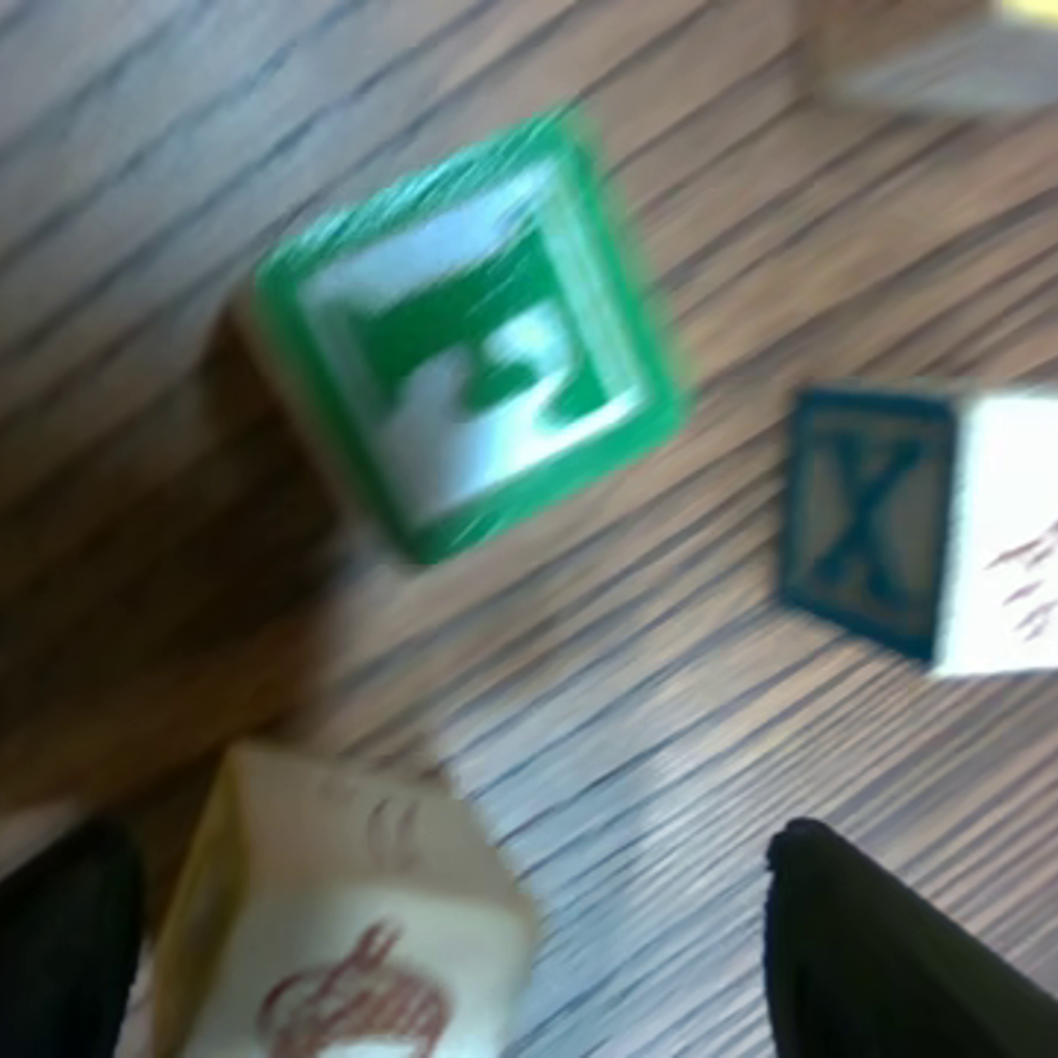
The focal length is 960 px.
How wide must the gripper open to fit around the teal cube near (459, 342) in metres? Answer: 0.031
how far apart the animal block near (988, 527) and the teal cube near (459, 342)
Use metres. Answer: 0.059
